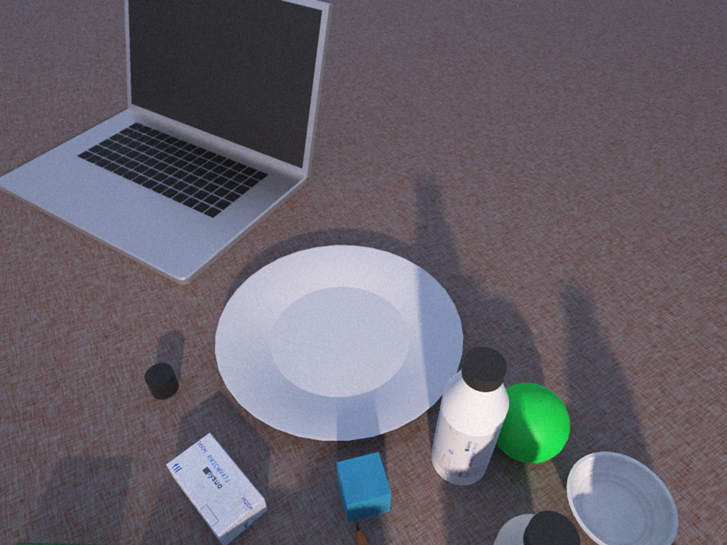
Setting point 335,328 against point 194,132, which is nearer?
point 335,328

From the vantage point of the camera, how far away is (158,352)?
56.4cm

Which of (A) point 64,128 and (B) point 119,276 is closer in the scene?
(B) point 119,276

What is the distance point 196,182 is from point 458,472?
1.691ft

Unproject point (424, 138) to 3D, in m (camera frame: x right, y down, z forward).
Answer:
(0.095, -0.210, 0.857)

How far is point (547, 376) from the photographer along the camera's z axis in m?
0.546

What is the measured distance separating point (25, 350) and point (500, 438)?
18.81 inches

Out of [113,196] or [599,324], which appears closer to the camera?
[599,324]

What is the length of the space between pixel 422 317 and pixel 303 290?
0.138 meters

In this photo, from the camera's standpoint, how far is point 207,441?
1.535 ft

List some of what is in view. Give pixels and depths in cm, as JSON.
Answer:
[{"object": "box", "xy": [217, 488], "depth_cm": 44.0}, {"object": "ball", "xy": [534, 424], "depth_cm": 44.1}]

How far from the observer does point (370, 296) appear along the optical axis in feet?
2.019

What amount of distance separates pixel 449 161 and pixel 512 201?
12.2 centimetres

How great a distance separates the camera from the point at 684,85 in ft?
3.236

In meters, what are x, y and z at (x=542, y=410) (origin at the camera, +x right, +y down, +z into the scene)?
(0.145, 0.112, 0.444)

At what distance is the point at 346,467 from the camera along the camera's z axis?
1.448ft

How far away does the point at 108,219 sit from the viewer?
0.695 metres

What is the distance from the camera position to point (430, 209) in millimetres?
731
